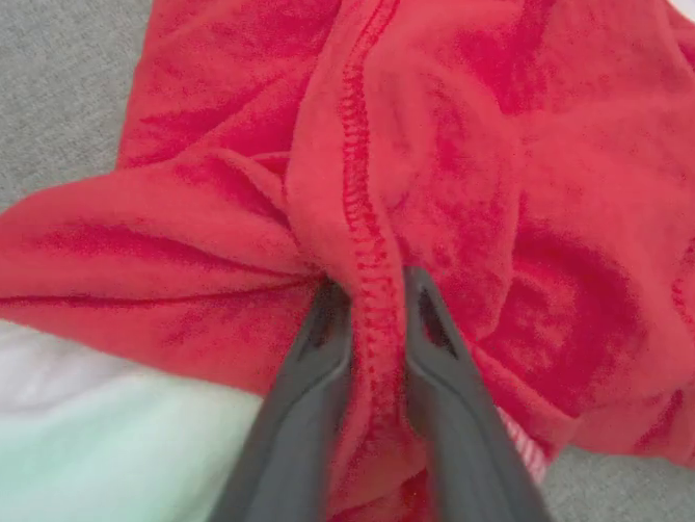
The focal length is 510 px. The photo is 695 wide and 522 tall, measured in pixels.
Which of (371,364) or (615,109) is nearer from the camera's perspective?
(371,364)

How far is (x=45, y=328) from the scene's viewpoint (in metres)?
0.105

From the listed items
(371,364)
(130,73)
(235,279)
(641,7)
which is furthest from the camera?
(130,73)

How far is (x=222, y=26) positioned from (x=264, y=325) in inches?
3.35

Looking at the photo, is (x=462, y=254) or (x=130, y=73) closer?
(x=462, y=254)

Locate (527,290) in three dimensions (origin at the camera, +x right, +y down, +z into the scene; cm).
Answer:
(4.0, 0.6, 11.1)

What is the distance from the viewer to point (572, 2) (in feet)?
0.438

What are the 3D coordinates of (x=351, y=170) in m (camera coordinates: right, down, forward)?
(0.001, -0.019, 0.103)

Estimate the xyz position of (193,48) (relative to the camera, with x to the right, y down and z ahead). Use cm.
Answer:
(-4.2, -5.8, 13.7)

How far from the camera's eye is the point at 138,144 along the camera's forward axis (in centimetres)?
13.7

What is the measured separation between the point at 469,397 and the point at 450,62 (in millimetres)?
84

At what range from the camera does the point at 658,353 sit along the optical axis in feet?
0.334

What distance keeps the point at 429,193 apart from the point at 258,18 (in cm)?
7.3

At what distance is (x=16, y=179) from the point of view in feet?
0.462

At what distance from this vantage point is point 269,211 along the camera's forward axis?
112 millimetres

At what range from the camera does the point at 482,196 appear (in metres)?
0.107

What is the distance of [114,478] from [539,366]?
3.49 inches

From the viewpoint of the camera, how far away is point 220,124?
5.22 inches

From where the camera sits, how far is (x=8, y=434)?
95 millimetres

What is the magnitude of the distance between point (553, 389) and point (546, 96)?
0.242ft

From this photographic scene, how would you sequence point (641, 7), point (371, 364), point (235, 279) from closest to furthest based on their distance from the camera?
1. point (371, 364)
2. point (235, 279)
3. point (641, 7)

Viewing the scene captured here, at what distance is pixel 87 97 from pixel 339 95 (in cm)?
8.2
